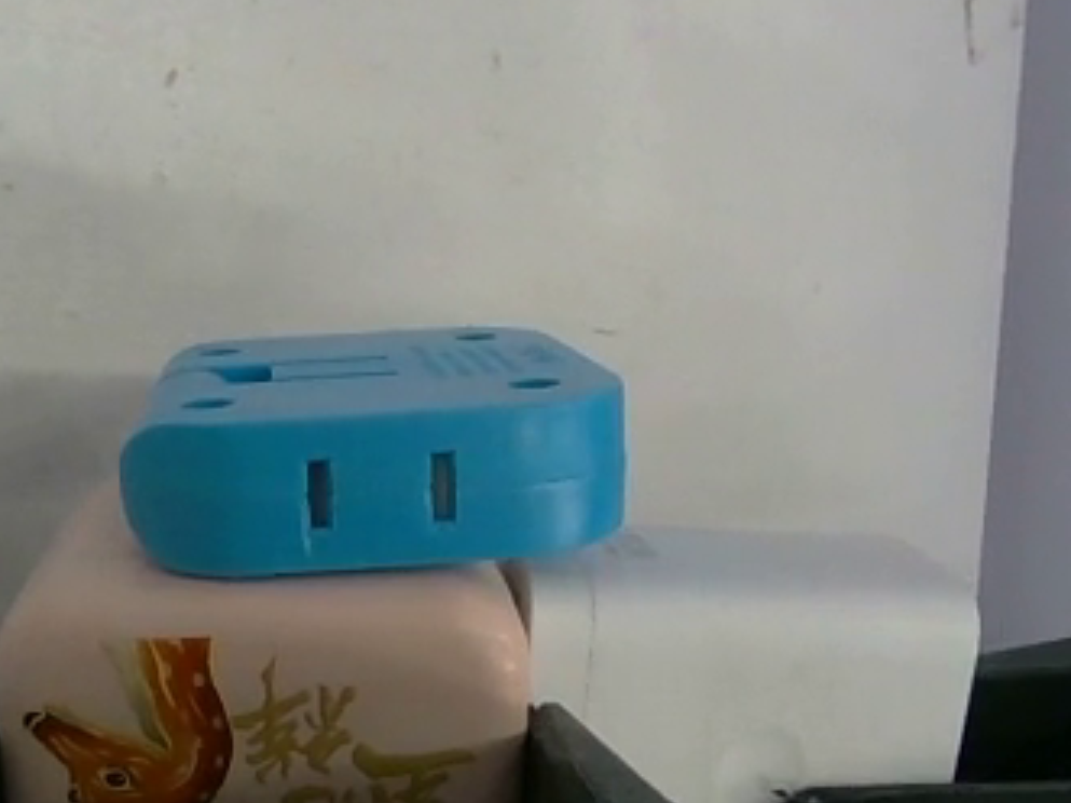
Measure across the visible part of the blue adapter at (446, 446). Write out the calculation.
Real size ≈ 5.4 cm
Edges: (120, 465), (627, 436)
Size in pixels = √((627 − 120)² + (465 − 436)²) = 508 px
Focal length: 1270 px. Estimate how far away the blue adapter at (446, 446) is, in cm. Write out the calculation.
Depth = focal length × real size ÷ size in pixels = 1270 × 5.4 ÷ 508 = 13.5 cm
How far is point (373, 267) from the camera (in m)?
0.268
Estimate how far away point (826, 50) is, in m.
0.441
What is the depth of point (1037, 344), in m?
0.681
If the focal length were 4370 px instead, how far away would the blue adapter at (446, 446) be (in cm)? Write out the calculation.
Depth = focal length × real size ÷ size in pixels = 4370 × 5.4 ÷ 508 = 46.5 cm
